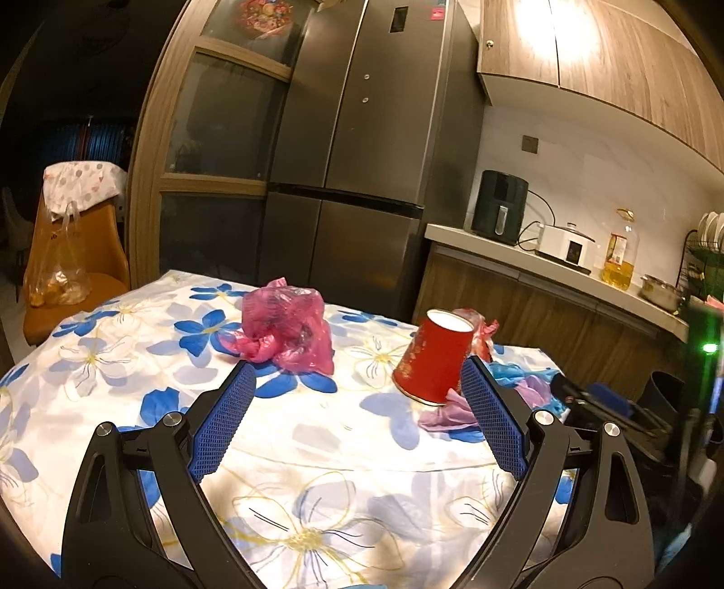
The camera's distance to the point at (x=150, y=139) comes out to 64.6 centimeters.
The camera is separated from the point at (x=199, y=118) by 79.0 centimeters.
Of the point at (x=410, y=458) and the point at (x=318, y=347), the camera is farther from the point at (x=318, y=347).
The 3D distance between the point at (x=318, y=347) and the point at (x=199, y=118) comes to 106.3 centimeters.
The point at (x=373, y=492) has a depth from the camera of 15.1 centimeters.
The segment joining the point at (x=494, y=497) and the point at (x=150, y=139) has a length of 118.6 centimeters.
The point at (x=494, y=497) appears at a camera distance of 14.6 centimeters.
